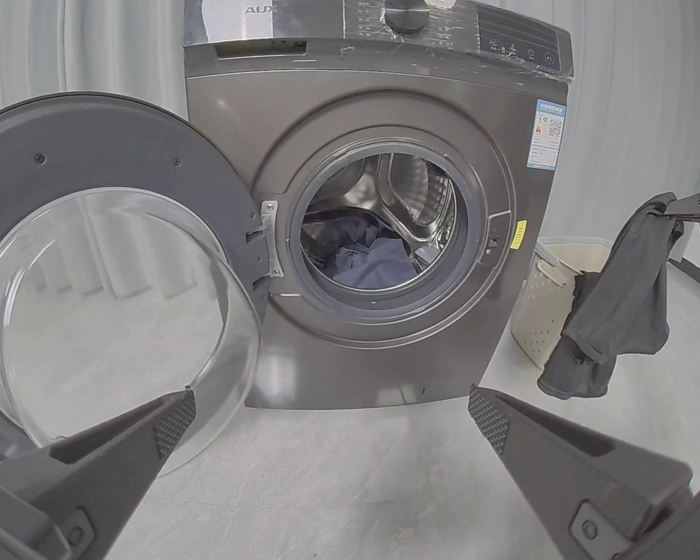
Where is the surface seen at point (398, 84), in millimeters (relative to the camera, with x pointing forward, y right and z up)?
(329, 68, 255)

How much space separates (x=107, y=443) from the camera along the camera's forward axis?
5.3 cm

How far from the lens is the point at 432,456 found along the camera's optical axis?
60.9 cm

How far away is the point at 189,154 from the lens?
0.823ft

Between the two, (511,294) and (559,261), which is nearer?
(511,294)

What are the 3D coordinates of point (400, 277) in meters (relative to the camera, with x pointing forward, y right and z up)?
(0.665, 0.116, 0.005)

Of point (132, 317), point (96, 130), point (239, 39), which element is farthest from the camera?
point (132, 317)

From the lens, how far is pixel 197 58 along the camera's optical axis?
27.9cm

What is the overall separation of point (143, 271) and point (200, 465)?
75.4cm

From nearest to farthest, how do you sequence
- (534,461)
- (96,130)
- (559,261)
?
(534,461), (96,130), (559,261)

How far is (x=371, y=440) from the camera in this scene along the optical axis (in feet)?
2.110

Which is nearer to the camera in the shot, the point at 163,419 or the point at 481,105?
the point at 163,419

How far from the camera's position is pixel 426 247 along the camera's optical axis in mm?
795

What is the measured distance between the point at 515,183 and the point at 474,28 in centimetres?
24.6

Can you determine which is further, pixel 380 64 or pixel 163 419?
pixel 380 64

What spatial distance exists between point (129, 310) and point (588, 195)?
2.034 m

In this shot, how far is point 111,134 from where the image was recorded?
0.176 metres

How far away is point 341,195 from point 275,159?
1.120 ft

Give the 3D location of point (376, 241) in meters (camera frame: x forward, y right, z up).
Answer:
(0.780, 0.073, 0.104)

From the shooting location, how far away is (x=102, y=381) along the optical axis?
645mm

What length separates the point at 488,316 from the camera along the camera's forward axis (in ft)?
1.886

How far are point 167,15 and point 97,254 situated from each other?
0.865 metres

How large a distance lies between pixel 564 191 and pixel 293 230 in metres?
1.270
